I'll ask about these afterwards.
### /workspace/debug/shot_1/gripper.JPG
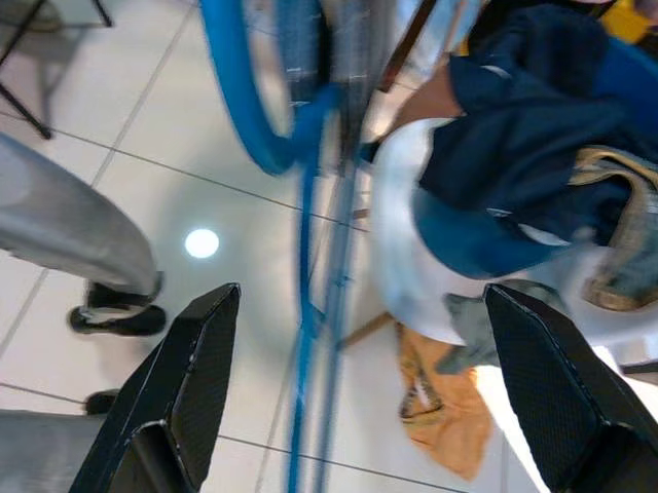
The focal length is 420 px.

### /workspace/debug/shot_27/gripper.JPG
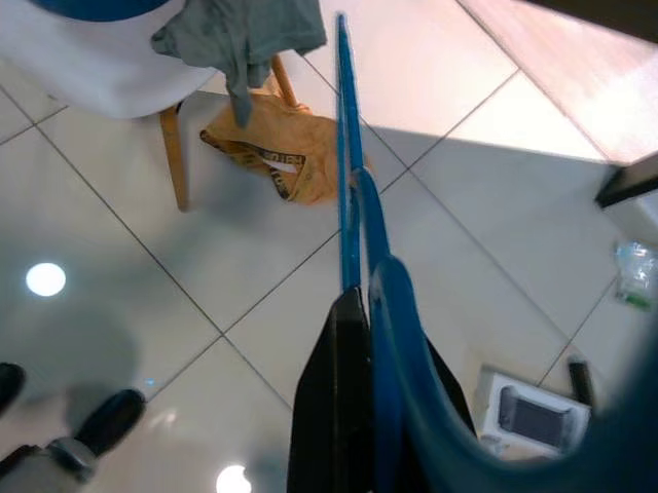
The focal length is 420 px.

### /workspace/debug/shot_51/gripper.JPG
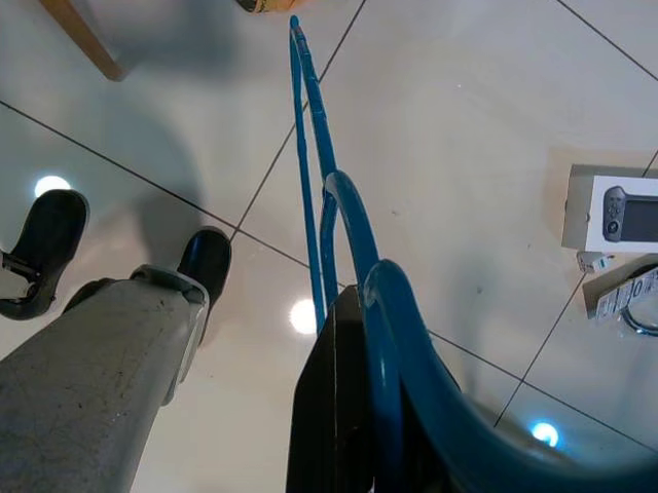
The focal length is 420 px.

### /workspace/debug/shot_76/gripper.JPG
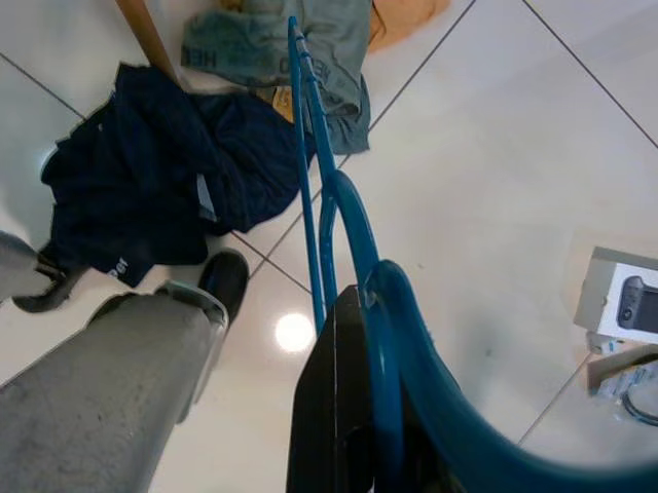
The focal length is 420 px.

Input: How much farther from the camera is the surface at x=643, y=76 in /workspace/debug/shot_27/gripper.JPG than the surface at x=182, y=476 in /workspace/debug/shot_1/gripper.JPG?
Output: 113.4 centimetres
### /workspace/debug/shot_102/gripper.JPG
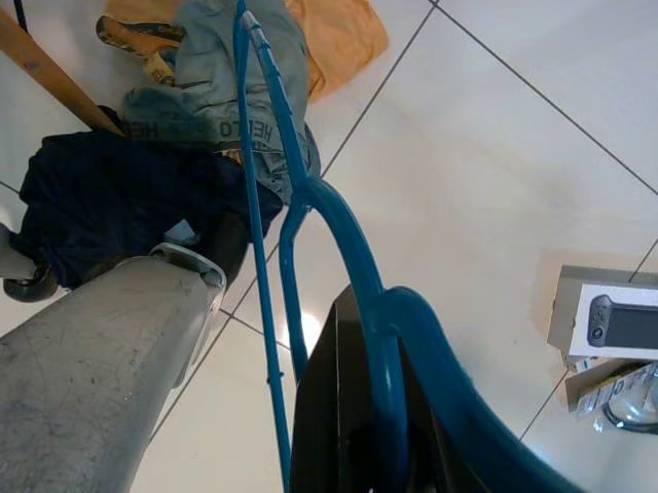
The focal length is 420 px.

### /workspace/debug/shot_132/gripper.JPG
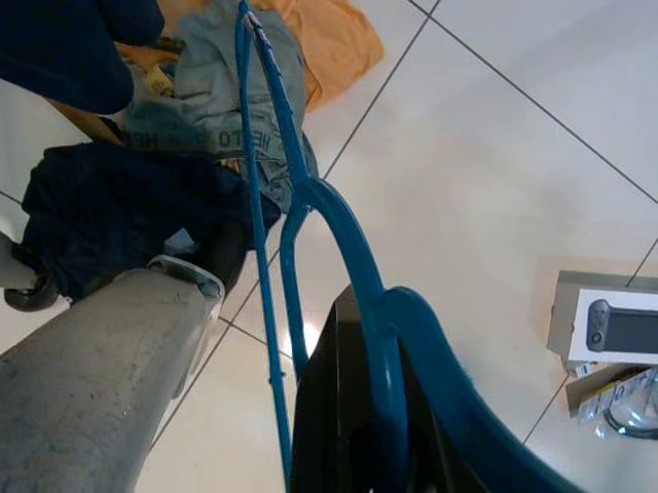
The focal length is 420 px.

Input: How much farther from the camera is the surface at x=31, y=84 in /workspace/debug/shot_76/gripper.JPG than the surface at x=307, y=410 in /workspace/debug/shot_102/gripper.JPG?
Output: 50.6 centimetres
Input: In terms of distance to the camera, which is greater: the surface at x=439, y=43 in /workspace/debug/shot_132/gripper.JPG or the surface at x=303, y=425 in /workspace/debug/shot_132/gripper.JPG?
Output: The surface at x=439, y=43 in /workspace/debug/shot_132/gripper.JPG
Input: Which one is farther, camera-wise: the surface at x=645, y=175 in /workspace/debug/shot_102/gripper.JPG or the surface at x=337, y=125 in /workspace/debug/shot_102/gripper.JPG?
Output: The surface at x=645, y=175 in /workspace/debug/shot_102/gripper.JPG
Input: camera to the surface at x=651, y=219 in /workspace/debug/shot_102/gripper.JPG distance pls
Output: ~75.3 centimetres
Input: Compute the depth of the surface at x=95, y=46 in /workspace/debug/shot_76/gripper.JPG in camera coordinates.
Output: ~57.3 centimetres
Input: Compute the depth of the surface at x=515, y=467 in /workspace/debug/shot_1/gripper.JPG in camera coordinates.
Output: ~91.9 centimetres
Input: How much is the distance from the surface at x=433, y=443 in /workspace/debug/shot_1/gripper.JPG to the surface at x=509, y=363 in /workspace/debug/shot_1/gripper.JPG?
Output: ~90.8 centimetres
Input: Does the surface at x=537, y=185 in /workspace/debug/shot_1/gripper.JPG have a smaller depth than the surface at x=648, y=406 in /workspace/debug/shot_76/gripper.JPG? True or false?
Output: True
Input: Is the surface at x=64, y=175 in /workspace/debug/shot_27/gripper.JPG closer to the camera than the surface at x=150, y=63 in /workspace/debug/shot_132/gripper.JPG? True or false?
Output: False
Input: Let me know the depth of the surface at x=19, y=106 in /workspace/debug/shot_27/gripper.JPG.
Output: ~82.3 centimetres
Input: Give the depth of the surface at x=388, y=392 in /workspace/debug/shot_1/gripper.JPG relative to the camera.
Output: ~92.4 centimetres
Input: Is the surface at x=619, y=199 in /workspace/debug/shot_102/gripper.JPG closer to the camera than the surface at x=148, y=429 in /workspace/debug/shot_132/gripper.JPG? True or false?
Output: False
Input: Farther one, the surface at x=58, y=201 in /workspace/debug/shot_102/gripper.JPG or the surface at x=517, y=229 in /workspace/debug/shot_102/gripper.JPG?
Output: The surface at x=517, y=229 in /workspace/debug/shot_102/gripper.JPG
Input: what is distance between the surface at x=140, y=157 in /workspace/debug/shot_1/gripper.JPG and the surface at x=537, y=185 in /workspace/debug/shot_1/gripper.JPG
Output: ~93.4 centimetres
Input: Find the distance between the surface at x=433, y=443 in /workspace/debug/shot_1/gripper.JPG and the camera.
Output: ~88.8 centimetres
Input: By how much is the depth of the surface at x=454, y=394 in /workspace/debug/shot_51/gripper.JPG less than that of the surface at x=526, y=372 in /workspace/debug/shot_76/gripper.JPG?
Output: 69.0 centimetres
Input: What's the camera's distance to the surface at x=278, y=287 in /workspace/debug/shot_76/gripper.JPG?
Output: ~65.8 centimetres
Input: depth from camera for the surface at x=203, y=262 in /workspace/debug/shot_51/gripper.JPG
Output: ~59.8 centimetres
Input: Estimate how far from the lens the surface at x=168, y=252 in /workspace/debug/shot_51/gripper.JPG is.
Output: ~63.4 centimetres
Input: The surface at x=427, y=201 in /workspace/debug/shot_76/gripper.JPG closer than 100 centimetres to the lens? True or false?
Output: True
